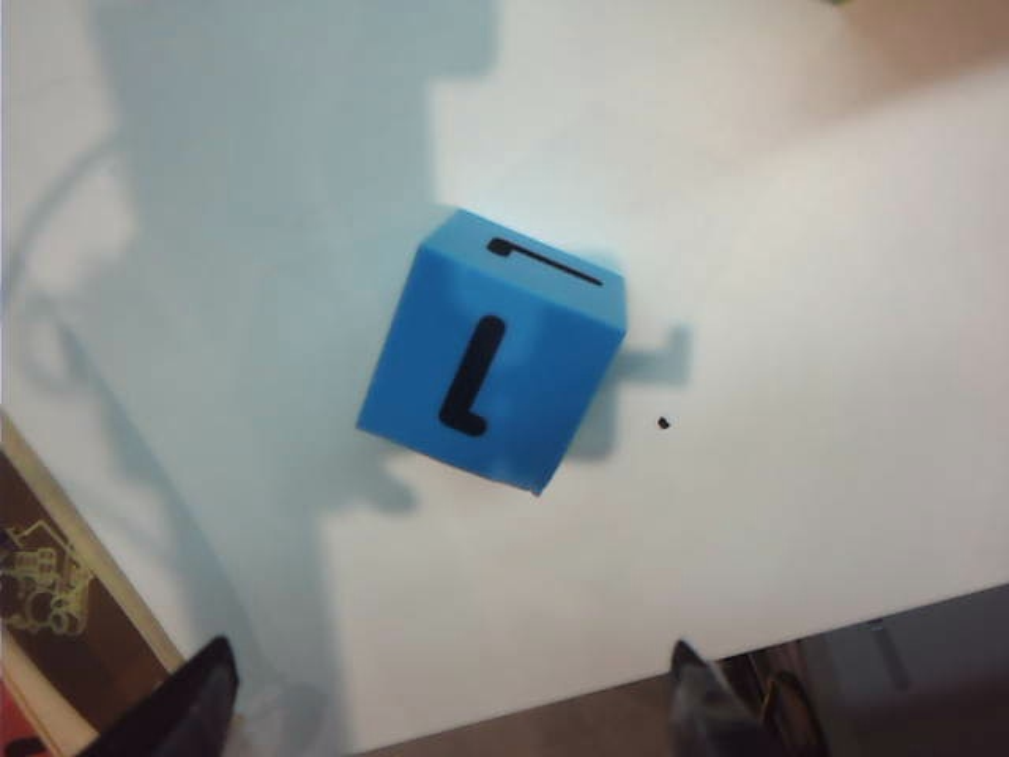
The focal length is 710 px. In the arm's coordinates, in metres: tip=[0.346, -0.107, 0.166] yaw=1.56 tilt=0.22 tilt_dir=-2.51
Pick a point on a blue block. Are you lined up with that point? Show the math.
Blue block: at (510, 327)
Going straight down, the gripper lands at: (523, 441)
Gap right in the picture ~ -0.004 m
Gap up in the picture ~ 0.028 m
Picture right, in the arm's axes = (cos(yaw), sin(yaw)) = (cos(1.56), sin(1.56)) = (0.011, 1.000)
Picture up, in the arm's axes = (-sin(yaw), cos(yaw)) = (-1.000, 0.011)
Move = gap right * picture right + gap up * picture up = -0.004 * (0.011, 1.000) + 0.028 * (-1.000, 0.011) = (-0.028, -0.004) m
New position = tip + move = (0.346, -0.107) + (-0.028, -0.004) = (0.318, -0.111) m
Length of the move = sqrt((-0.028)**2 + (-0.004)**2) = 0.028 m
Lined up (within 0.02 m)? 0.028 >= 0.02, so no
